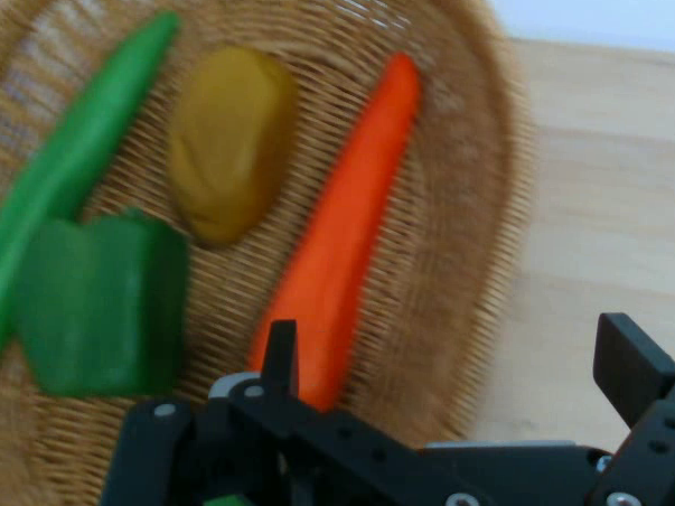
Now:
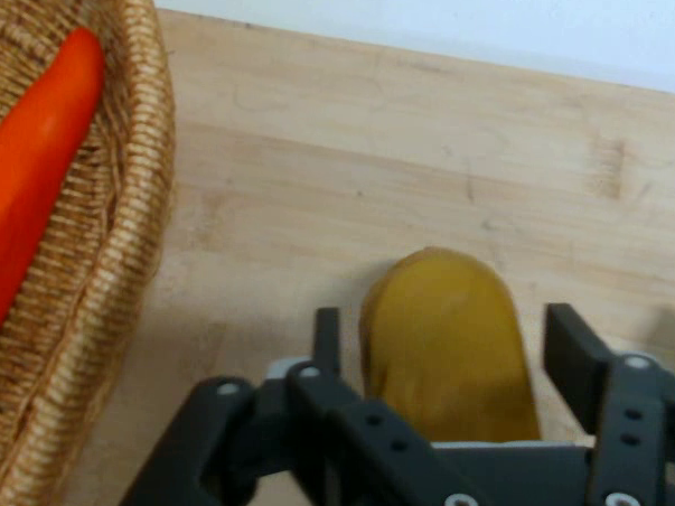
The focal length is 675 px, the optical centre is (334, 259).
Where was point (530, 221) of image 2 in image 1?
out of view
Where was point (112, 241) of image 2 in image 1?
[509, 203]
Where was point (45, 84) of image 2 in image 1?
[384, 98]
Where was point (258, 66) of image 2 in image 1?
[523, 71]
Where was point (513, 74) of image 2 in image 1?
out of view
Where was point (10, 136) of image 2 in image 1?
[366, 137]
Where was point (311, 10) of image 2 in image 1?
[557, 23]
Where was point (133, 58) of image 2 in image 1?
[504, 77]
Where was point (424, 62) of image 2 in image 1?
[660, 59]
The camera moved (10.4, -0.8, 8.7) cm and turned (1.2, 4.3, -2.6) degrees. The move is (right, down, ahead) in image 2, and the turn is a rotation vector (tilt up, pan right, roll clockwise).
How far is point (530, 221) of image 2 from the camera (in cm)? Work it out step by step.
Same point in image 1: out of view, so can't triangulate
Estimated depth ≈ 24.6 cm
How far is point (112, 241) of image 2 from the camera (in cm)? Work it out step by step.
Same point in image 1: (509, 203)
Lens distortion: small
Without the rotation = (509, 203) rotated by (-1.2, -4.3, 2.6) degrees = (458, 225)
Parallax in x = 458 - 112 = 346 px
Pixels from centre = 458 - 334 = 124 px
Depth = (focal length × move right - pixels from centre × move ahead) / parallax = (675 × 10.4 - 124 × 8.7) / 346 = (7020 - 1078.8) / 346 = 5941.2 / 346 = 17.2 cm
